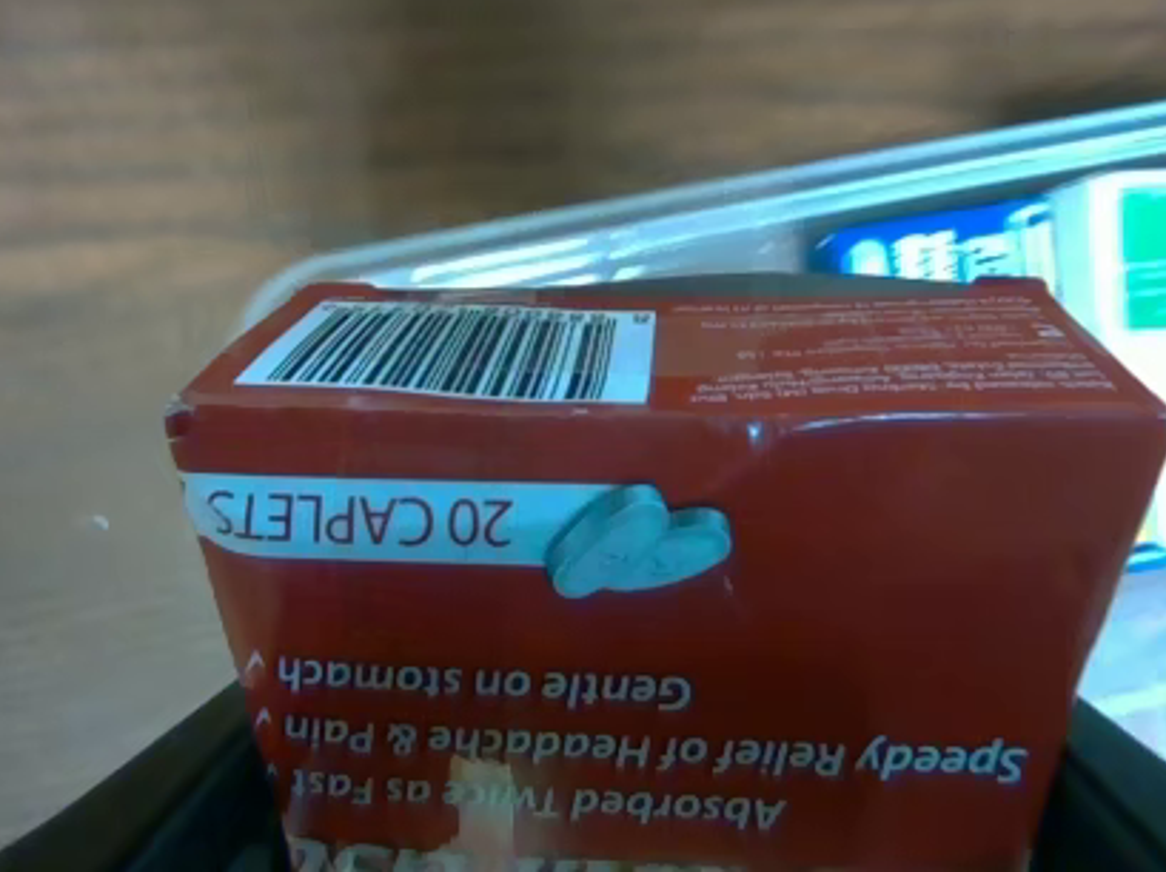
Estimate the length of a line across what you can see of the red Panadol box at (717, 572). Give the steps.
Real size ≈ 6.2 cm
Endpoints: (209, 572), (1118, 572)
Size in the image = 1118 - 209 = 909 px
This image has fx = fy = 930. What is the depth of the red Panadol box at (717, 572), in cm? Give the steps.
Distance = focal length * real size / size in the image = 930 * 6.2 / 909 = 6.3 cm
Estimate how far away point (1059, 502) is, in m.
0.06
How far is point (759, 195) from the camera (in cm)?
25.6
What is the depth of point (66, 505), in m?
0.24
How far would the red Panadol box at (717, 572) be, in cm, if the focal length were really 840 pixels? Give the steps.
Distance = focal length * real size / size in the image = 840 * 6.2 / 909 = 5.7 cm
